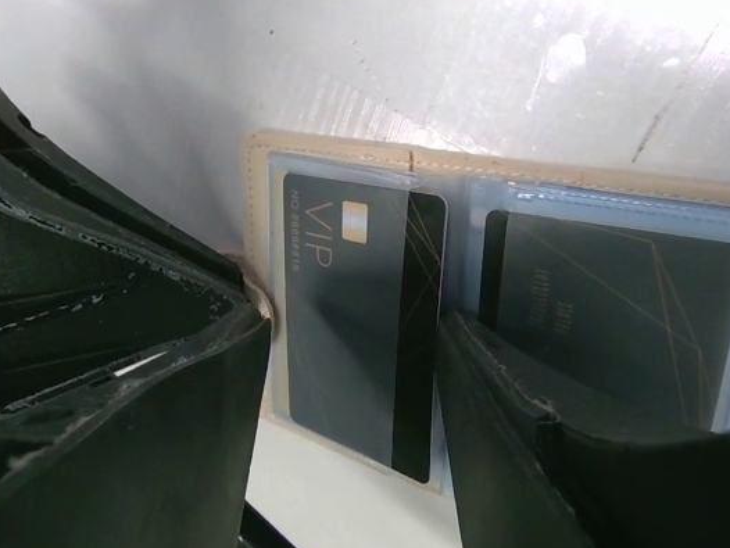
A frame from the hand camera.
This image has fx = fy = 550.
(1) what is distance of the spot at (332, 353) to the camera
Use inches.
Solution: ~6.8 inches
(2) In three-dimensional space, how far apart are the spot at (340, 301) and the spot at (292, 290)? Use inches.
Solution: ~0.7 inches
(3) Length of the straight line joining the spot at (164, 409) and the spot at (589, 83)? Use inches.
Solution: ~4.3 inches
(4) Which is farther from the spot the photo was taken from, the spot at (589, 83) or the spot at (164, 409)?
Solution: The spot at (589, 83)
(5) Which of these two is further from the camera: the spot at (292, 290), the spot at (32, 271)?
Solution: The spot at (292, 290)
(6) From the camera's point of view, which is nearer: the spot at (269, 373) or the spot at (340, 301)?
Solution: The spot at (340, 301)
